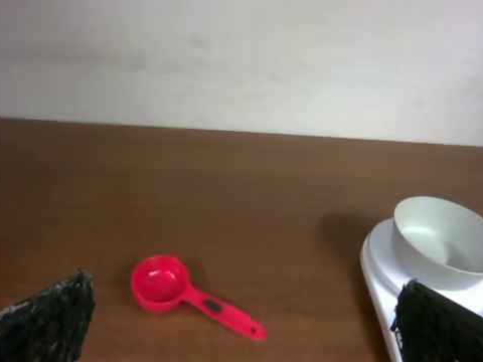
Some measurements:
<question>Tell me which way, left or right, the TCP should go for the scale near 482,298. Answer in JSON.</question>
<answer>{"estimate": "right"}</answer>
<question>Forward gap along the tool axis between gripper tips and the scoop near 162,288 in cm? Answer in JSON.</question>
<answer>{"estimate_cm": 20.1}</answer>
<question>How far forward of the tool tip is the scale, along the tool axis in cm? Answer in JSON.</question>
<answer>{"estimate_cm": 19.1}</answer>
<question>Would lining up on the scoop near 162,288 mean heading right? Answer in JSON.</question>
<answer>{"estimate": false}</answer>
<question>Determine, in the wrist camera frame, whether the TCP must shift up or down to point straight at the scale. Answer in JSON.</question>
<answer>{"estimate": "down"}</answer>
